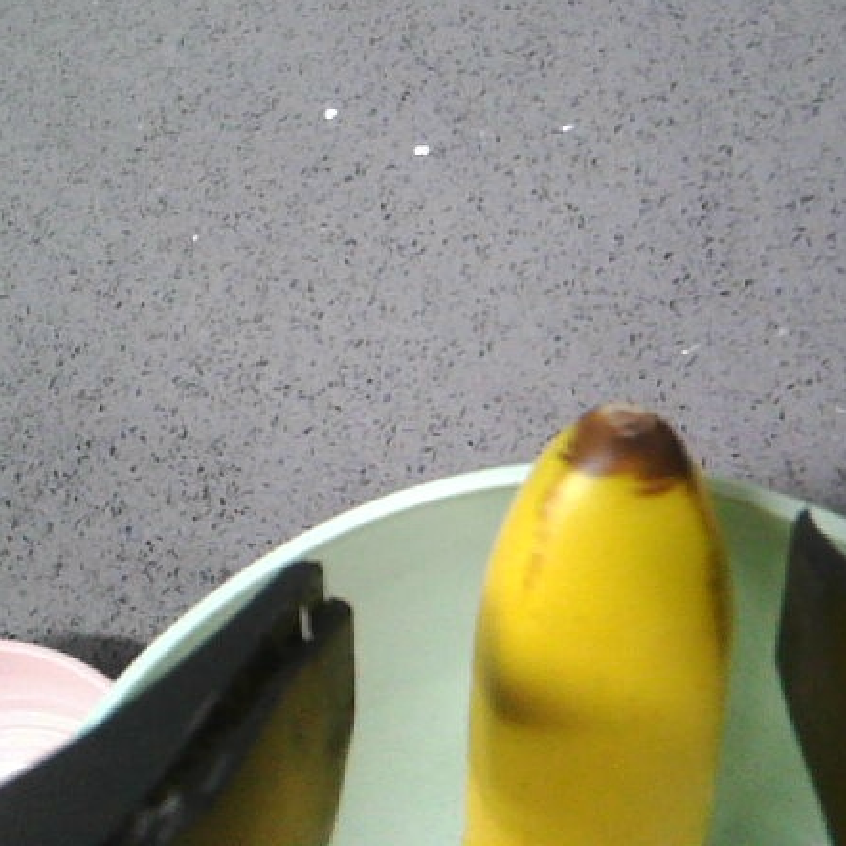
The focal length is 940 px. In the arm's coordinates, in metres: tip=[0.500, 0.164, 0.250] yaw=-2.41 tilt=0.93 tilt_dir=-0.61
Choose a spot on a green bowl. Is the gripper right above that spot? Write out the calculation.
Green bowl: at (404, 554)
Going straight down, the gripper lands at: (582, 637)
Offset right in the image ≈ -0.041 m
Offset up in the image ≈ 0.026 m
Image right, in the arm's axes = (cos(yaw), sin(yaw)) = (cos(-2.41), sin(-2.41)) = (-0.744, -0.668)
Image up, in the arm's axes = (-sin(yaw), cos(yaw)) = (0.668, -0.744)
Move = offset right × image right + offset up × image up = -0.041 × (-0.744, -0.668) + 0.026 × (0.668, -0.744) = (0.048, 0.008) m
New position = tip + move = (0.500, 0.164) + (0.048, 0.008) = (0.548, 0.172) m
Length of the move = √(0.048² + 0.008²) = 0.049 m
Lined up (within 0.02 m)? 0.049 ≥ 0.02, so no
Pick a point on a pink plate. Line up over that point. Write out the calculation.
Pink plate: at (14, 701)
Going straight down, the gripper lands at: (582, 637)
Offset right in the image ≈ -0.193 m
Offset up in the image ≈ 0.026 m, after correcting for the viewing angle (in raw pixels, the point is below the landing spot)
Image right, in the arm's axes = (cos(yaw), sin(yaw)) = (cos(-2.41), sin(-2.41)) = (-0.744, -0.668)
Image up, in the arm's axes = (-sin(yaw), cos(yaw)) = (0.668, -0.744)
Move = offset right × image right + offset up × image up = -0.193 × (-0.744, -0.668) + 0.026 × (0.668, -0.744) = (0.161, 0.110) m
New position = tip + move = (0.500, 0.164) + (0.161, 0.110) = (0.661, 0.274) m
Length of the move = √(0.161² + 0.110²) = 0.195 m
Lined up before moving (within 0.02 m)? 0.195 ≥ 0.02, so no
